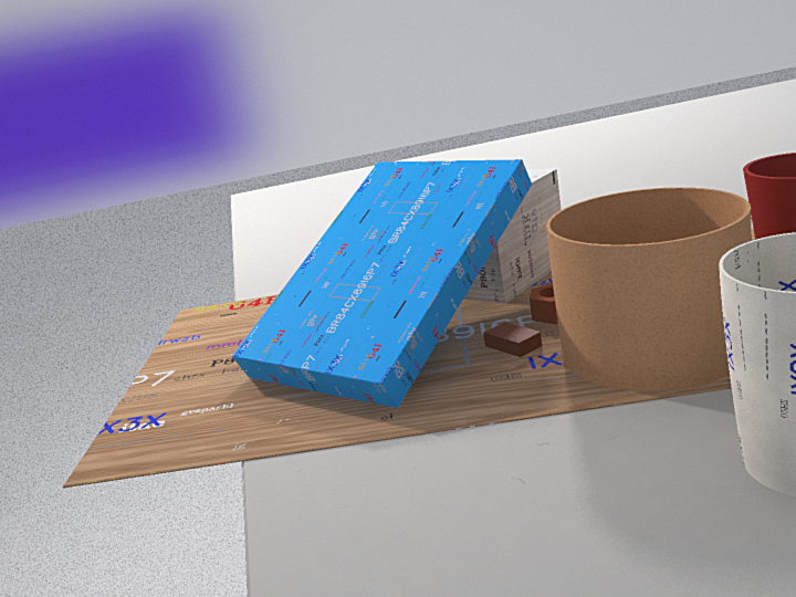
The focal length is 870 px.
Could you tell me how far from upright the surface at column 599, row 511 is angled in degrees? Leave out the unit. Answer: 90
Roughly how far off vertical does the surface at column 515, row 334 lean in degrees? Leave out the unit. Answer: 90
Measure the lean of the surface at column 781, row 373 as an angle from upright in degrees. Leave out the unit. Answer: 3
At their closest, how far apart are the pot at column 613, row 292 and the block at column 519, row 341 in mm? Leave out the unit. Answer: 15
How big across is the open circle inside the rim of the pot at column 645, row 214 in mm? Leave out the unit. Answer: 111
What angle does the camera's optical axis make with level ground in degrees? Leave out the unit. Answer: 20
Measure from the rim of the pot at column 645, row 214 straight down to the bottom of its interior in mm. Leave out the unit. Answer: 82
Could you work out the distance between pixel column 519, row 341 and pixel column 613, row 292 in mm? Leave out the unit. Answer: 97
